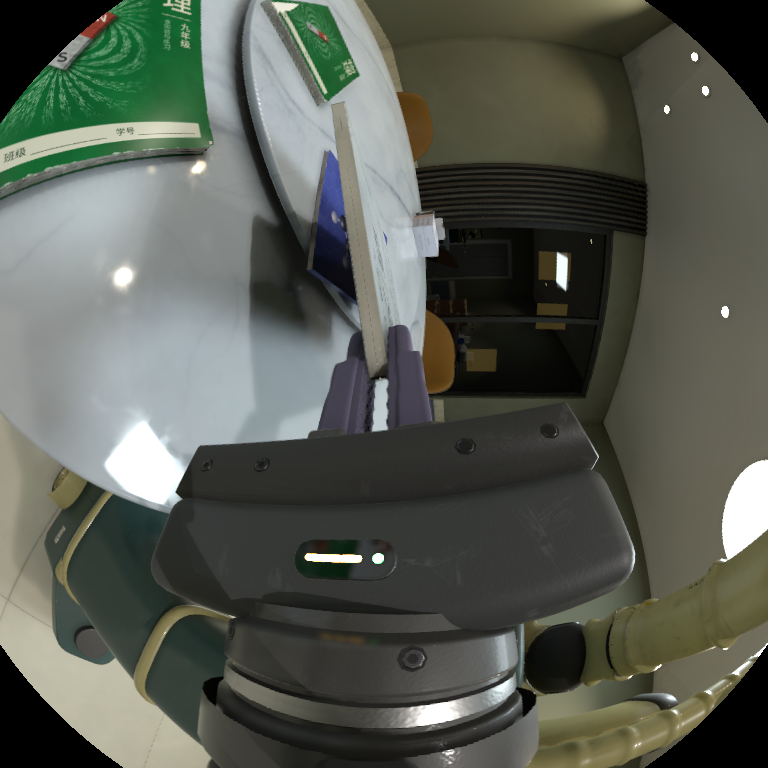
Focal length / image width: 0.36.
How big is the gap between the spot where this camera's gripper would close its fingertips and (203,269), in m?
0.152

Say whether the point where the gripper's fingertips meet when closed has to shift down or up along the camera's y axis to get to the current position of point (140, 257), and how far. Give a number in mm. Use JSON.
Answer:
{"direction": "up", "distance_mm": 58}

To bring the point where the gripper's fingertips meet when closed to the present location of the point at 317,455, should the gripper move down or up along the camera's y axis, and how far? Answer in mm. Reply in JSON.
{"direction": "down", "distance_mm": 39}

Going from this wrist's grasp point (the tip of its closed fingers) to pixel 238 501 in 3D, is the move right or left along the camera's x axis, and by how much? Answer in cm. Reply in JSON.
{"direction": "left", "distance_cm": 3.5}

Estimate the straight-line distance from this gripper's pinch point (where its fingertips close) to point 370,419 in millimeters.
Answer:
52

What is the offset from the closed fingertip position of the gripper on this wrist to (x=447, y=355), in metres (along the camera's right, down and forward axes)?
(0.317, -0.120, 1.210)

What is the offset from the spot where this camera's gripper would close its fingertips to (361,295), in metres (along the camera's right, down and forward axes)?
(-0.009, -0.017, -0.032)

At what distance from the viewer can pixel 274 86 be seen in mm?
152

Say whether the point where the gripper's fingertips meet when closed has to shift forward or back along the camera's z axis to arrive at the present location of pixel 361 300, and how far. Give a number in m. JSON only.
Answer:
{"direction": "back", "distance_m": 0.031}

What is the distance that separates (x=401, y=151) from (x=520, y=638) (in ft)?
3.642

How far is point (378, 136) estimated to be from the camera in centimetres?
46.8

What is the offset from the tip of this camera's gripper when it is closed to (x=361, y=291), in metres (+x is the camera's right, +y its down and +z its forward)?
(-0.009, -0.019, -0.032)

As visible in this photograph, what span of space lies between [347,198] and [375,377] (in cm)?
9.1

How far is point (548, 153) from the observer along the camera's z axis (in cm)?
129.3

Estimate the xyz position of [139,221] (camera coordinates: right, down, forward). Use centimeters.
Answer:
(-15.6, -10.4, 10.8)

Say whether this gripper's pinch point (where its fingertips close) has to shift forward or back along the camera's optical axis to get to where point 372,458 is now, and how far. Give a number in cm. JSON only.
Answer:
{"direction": "back", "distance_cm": 9.0}

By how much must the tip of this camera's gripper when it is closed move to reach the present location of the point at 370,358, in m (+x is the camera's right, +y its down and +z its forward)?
(-0.005, 0.011, -0.031)

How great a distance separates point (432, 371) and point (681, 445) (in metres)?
1.921

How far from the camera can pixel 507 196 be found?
1.600 meters

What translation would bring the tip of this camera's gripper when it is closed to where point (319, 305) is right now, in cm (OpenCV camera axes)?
(-8.2, -7.9, 19.4)
